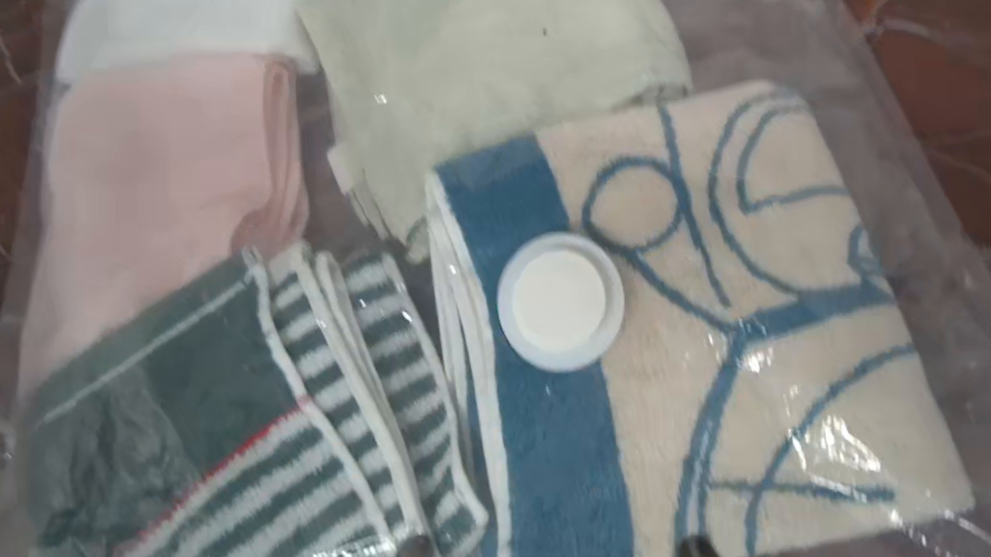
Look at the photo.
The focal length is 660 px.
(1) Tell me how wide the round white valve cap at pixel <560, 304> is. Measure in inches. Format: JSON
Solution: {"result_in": 2.2}
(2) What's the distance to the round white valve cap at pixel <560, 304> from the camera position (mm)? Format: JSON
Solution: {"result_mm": 289}
